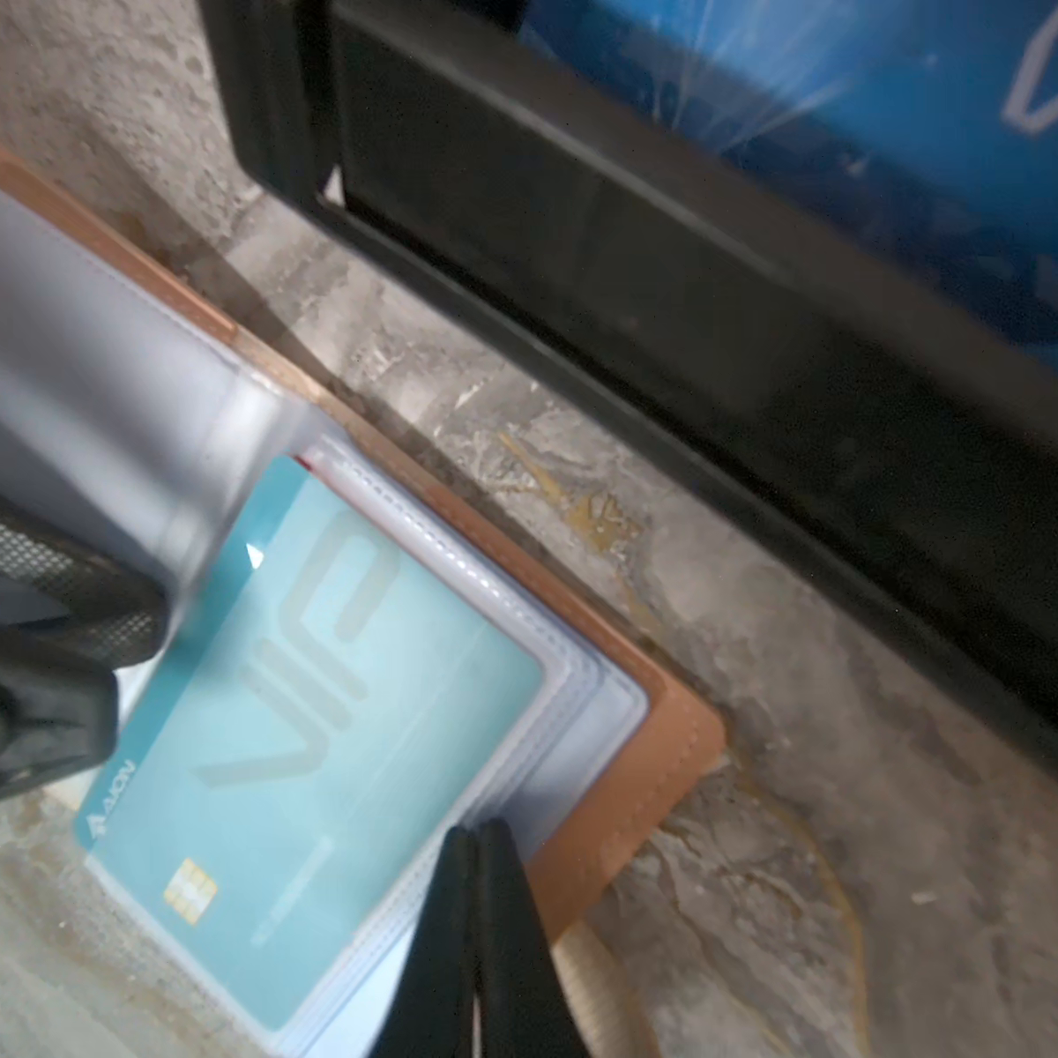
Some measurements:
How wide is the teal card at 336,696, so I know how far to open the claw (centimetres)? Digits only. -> 5.6
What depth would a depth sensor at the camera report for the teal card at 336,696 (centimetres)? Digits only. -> 9.9
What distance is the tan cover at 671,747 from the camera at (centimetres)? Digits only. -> 9.2
